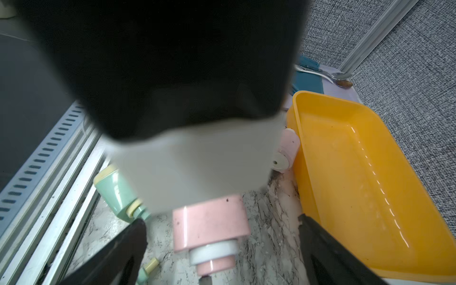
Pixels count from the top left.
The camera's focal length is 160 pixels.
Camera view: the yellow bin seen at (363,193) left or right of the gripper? Right.
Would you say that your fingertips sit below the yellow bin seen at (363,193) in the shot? Yes.
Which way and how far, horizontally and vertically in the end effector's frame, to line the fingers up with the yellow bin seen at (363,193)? Right by 33.3cm, down by 19.0cm.
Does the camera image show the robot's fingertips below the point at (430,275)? No.
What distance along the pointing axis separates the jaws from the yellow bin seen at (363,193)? 22.4cm.
